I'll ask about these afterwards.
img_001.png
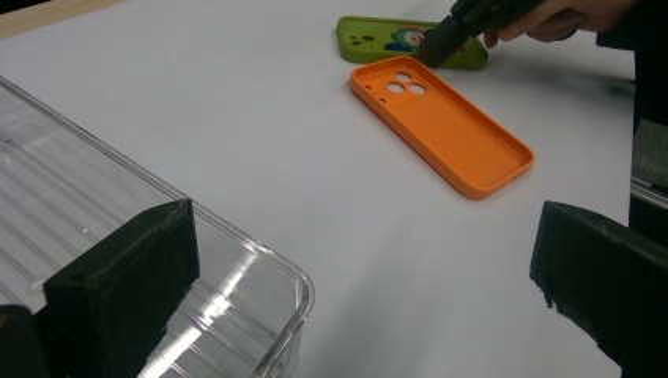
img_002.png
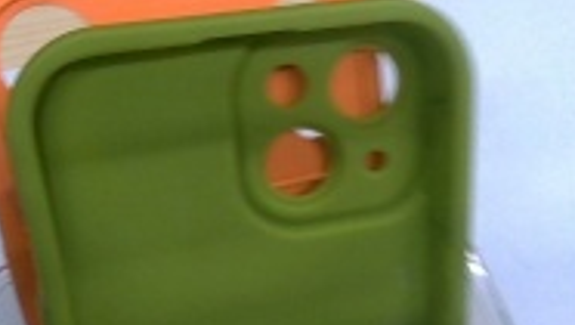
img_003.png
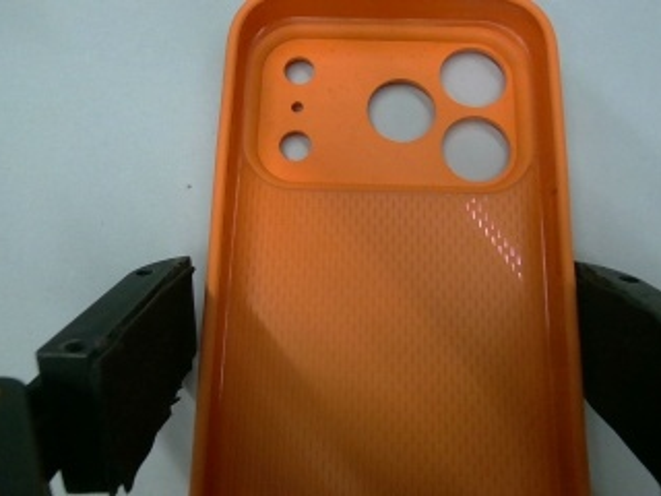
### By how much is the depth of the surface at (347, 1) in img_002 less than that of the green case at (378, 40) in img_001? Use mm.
228

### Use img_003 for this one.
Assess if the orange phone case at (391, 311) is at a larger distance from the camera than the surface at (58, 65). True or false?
False.

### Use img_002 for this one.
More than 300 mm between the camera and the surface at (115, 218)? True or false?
False.

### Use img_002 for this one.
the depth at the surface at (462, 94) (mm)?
118

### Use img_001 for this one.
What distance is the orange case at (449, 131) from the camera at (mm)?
275

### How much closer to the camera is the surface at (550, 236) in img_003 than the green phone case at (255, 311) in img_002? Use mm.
39

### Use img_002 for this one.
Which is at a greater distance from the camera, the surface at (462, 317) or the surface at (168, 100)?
surface at (462, 317)

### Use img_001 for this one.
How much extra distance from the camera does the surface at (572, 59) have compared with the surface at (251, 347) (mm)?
227

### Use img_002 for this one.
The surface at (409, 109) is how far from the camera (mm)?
126

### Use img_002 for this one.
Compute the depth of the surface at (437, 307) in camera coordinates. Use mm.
134

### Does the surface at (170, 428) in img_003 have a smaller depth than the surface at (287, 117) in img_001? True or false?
True.

